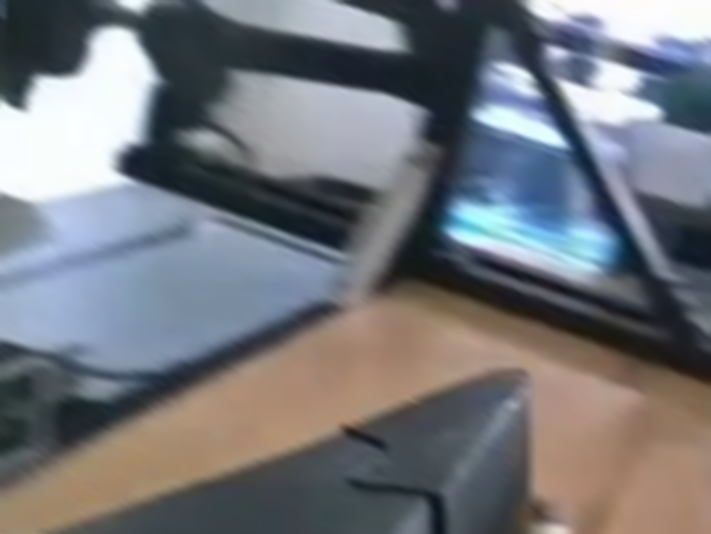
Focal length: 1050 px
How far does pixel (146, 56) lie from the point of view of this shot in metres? The depth is 0.879 meters.
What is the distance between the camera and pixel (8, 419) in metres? The camera is 0.454 meters from pixel (8, 419).
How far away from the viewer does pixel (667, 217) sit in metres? Estimated at 1.021 meters.
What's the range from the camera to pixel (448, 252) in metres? I'd estimate 0.814 meters.
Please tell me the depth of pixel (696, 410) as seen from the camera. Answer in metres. Its depth is about 0.679 meters.
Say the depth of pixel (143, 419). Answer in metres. 0.533 meters, roughly.
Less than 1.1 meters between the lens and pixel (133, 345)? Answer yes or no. Yes.
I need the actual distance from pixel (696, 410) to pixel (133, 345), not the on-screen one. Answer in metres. The distance is about 0.361 meters.
